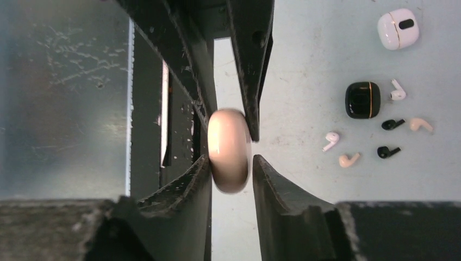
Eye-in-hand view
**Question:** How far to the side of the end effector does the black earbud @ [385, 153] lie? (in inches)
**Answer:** right 8.5 inches

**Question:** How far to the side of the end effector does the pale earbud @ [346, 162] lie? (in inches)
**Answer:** right 6.5 inches

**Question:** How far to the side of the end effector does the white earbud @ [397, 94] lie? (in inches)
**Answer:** right 9.1 inches

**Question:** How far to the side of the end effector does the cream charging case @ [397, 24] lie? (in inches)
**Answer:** right 8.9 inches

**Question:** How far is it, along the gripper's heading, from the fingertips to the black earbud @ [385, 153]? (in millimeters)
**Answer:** 102 millimeters

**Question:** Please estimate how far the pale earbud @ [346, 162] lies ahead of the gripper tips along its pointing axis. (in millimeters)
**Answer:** 97 millimeters

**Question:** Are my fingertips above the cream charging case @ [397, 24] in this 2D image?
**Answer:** no

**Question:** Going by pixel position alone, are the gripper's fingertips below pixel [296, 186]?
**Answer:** no

